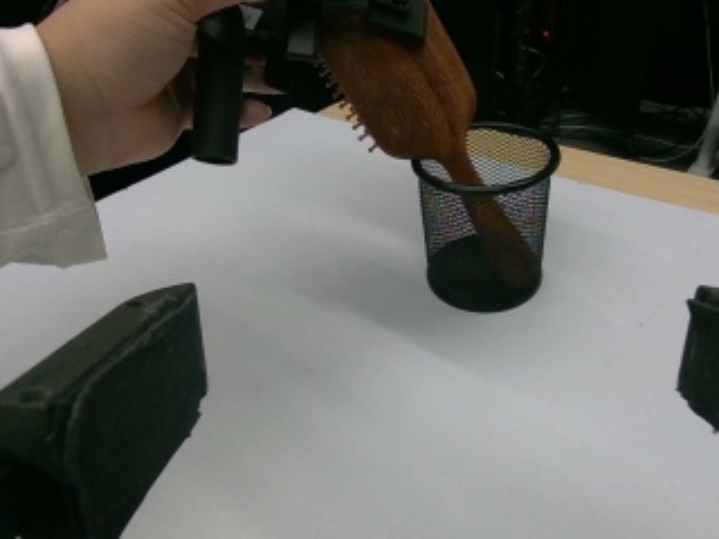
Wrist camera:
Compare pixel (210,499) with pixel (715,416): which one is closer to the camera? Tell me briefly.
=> That would be pixel (715,416).
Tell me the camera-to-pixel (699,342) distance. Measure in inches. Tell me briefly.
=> Somewhere near 3.1 in.
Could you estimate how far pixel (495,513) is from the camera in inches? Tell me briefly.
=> That's 8.9 in.
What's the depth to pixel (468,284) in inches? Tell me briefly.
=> Depth: 12.3 in.
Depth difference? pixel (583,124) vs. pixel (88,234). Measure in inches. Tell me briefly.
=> by 62.8 in
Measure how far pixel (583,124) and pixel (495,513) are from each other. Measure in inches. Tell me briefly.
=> It comes to 76.4 in.
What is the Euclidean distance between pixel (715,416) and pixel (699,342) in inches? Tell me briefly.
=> Best guess: 0.5 in.
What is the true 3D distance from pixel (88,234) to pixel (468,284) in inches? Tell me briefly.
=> roughly 8.5 in
